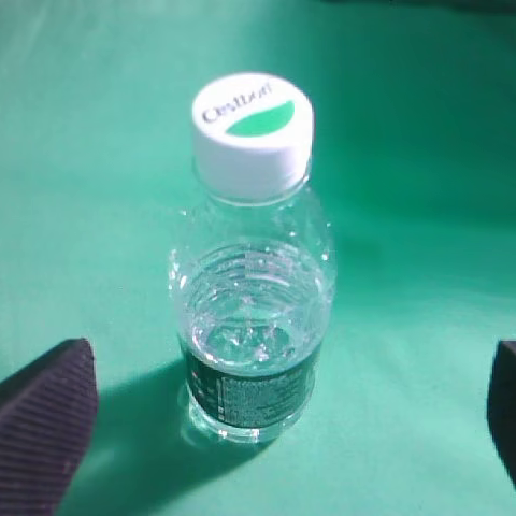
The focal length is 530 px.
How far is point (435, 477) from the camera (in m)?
0.26
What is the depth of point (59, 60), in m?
0.46
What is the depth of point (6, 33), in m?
0.48
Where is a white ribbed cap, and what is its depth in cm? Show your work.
Position in the image: (254, 120)
Opposite edges: (253, 73), (253, 201)
Apparent size = 201 - 73 = 128 px
True size: about 3.4 cm
Distance = focal length * true size / apparent size = 530 * 3.4 / 128 = 14.1 cm
